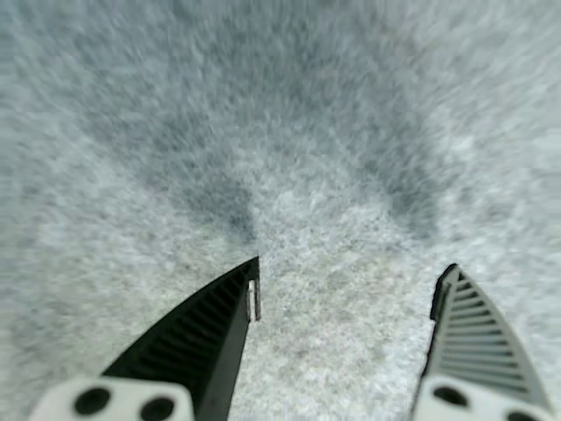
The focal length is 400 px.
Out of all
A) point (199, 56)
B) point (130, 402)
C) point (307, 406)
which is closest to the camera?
point (130, 402)

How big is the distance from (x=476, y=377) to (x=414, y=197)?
2.20 inches

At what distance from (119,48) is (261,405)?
127mm

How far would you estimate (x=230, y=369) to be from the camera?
3.94 inches

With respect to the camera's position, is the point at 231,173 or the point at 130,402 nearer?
the point at 130,402

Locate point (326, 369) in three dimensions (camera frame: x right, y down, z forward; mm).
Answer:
(19, 58, 142)

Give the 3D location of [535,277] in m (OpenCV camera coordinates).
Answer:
(0.086, 0.023, 0.132)

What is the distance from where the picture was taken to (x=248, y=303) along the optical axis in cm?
11.7

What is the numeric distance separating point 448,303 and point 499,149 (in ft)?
0.159

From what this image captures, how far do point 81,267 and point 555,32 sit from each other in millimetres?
152

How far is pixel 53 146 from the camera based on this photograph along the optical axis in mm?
113

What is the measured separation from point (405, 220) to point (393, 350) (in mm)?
48

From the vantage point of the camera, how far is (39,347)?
0.136 metres

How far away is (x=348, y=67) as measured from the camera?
108 mm

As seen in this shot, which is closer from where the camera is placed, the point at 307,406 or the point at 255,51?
the point at 255,51

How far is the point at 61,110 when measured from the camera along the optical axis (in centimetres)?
11.0

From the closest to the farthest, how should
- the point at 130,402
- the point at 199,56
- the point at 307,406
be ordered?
the point at 130,402
the point at 199,56
the point at 307,406

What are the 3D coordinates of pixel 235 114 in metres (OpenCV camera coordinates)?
(-0.011, -0.026, 0.111)

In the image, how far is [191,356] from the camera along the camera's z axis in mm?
89

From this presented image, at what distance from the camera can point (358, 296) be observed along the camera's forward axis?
0.133m

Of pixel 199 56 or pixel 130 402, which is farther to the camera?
pixel 199 56

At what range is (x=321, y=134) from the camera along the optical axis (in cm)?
11.3

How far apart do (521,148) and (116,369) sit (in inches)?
4.74
